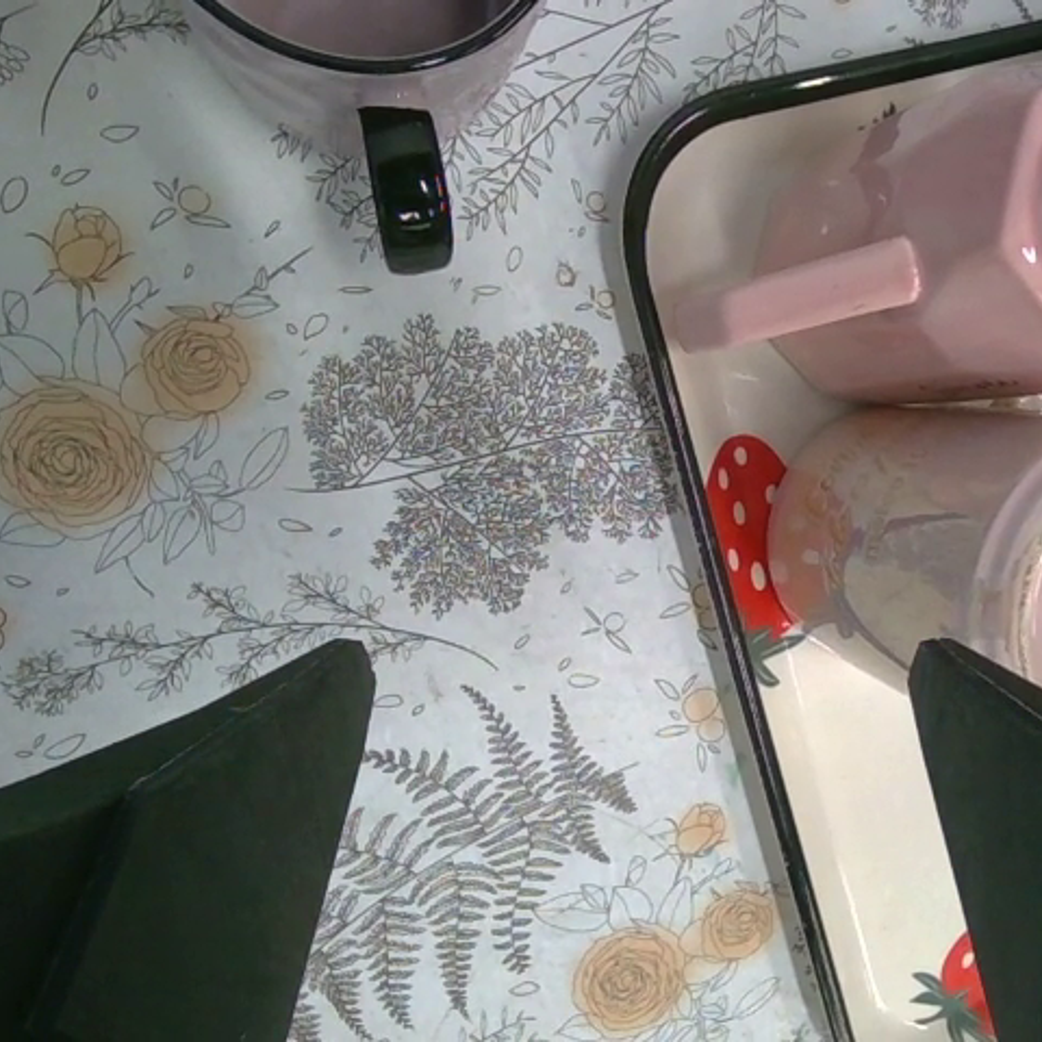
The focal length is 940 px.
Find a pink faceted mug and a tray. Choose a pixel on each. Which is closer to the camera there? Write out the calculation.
Pink faceted mug: pixel (990, 244), depth ≈ 19.5 cm
Tray: pixel (836, 765), depth ≈ 32.2 cm
Compare the depths: 19.5 < 32.2
Answer: pink faceted mug
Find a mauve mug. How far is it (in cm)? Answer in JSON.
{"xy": [370, 74], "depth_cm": 17.8}
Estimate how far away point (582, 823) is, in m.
0.303
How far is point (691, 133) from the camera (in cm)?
26.8
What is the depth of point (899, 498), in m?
0.239
